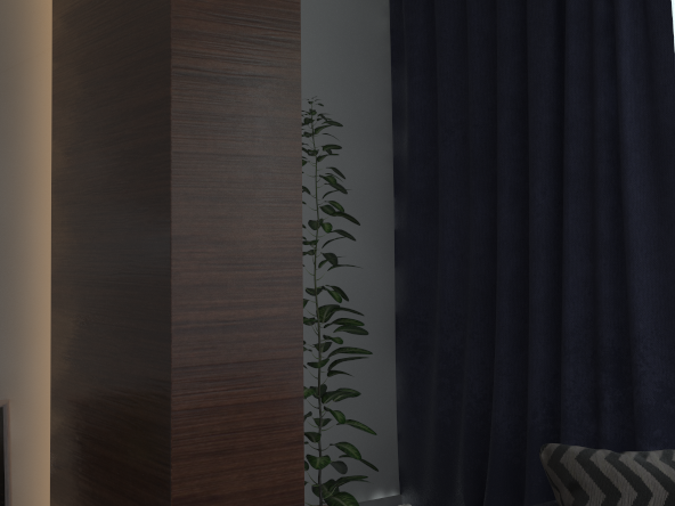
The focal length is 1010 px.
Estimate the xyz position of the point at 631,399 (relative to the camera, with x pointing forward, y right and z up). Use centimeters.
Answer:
(369, 107, -53)

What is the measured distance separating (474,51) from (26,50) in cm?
181

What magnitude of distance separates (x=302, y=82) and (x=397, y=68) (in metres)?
0.52

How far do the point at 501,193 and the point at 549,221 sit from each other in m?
0.26

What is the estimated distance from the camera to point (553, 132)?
3.89m

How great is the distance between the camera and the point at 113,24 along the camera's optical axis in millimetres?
3314

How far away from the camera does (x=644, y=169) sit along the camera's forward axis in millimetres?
3555

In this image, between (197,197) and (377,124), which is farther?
(377,124)

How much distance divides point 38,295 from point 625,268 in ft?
7.29

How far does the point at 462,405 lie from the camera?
4353mm

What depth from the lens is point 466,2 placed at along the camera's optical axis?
425 centimetres

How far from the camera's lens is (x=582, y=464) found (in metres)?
2.53

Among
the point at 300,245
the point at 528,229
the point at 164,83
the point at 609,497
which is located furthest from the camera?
the point at 528,229

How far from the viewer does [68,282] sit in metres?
3.66

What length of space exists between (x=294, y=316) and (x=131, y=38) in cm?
102

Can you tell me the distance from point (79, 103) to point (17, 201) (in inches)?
21.1

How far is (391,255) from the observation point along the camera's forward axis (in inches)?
186

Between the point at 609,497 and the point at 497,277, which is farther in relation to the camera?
the point at 497,277

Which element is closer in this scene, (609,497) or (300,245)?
(609,497)

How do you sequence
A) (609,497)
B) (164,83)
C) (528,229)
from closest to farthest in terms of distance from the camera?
(609,497), (164,83), (528,229)

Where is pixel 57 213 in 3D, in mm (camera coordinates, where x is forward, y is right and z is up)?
(3759, -1036, 148)

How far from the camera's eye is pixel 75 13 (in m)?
3.60

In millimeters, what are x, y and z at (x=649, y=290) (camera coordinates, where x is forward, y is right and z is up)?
(3537, 1101, -130)
